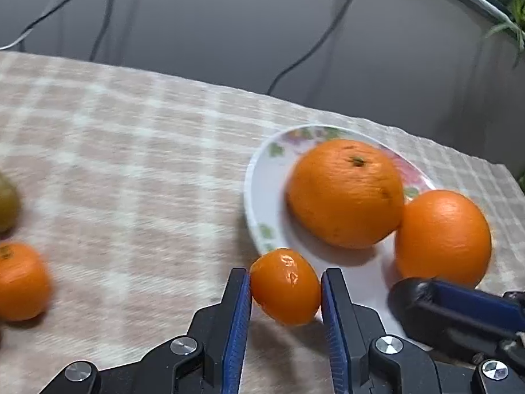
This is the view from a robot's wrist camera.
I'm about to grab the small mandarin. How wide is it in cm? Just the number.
2.9
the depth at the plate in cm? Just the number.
19.8
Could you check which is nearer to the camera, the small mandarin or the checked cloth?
small mandarin
